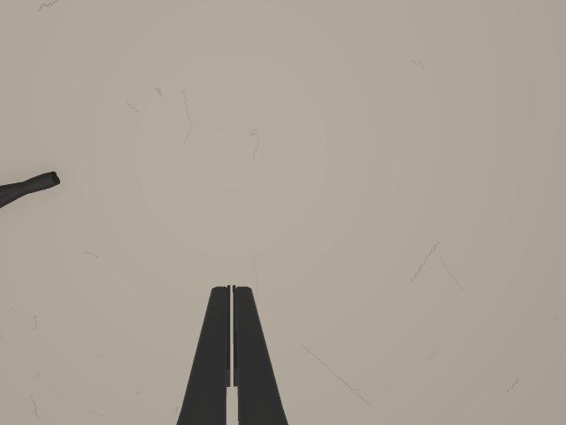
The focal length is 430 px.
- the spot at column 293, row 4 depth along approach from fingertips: 0.050 meters.
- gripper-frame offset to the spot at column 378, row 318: 0.069 meters to the right, then 0.043 meters down, then 0.041 meters forward.
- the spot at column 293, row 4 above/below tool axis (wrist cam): 0.091 meters up.
